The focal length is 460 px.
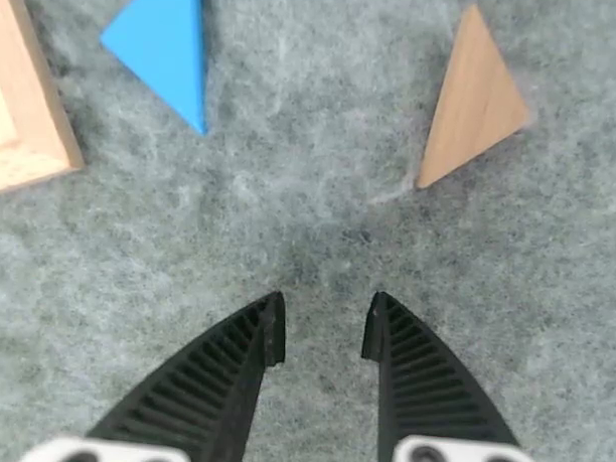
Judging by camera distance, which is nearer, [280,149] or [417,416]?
[417,416]

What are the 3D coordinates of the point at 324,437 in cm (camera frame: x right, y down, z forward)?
(0.5, 6.4, 14.2)

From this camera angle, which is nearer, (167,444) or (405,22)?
(167,444)

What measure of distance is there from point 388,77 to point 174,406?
3.91 inches

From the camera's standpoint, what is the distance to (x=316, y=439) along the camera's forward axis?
0.142 m

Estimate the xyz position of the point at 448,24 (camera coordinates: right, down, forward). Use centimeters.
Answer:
(3.9, -5.7, 12.9)

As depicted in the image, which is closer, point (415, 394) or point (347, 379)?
point (415, 394)

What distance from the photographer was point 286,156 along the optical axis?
0.129 m

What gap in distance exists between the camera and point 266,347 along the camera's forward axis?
0.371 feet

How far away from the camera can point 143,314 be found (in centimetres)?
13.2

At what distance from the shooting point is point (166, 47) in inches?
4.56

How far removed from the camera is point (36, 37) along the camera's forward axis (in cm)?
11.9

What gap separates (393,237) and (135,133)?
79 millimetres

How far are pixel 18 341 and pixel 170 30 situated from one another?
0.096 metres

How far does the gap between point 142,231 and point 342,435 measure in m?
0.087

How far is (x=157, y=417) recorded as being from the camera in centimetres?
8.1

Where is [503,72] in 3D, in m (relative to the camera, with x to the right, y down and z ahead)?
(0.052, -0.042, 0.122)

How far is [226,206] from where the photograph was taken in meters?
0.130

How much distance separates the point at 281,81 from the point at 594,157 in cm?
9.6

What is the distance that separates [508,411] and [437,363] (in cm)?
7.2

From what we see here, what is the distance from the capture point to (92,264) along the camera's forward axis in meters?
0.129
